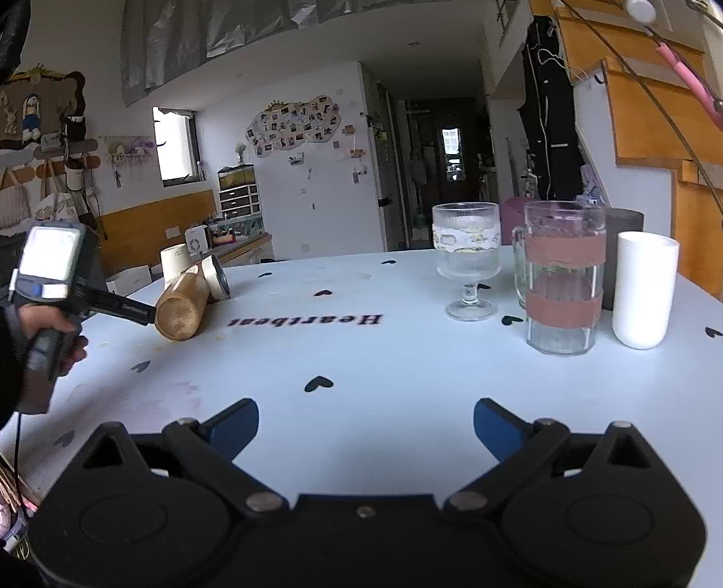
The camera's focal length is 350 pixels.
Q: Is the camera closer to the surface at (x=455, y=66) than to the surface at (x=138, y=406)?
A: no
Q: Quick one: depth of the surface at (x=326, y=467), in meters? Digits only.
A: 0.20
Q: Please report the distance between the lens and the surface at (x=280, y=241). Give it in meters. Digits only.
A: 3.23
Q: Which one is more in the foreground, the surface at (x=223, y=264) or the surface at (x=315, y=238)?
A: surface at (x=223, y=264)
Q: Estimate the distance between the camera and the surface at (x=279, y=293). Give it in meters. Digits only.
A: 0.56
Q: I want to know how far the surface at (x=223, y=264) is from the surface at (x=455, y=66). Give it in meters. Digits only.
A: 2.77
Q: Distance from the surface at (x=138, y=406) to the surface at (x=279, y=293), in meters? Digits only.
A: 0.32
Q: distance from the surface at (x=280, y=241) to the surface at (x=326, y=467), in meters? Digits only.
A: 3.18
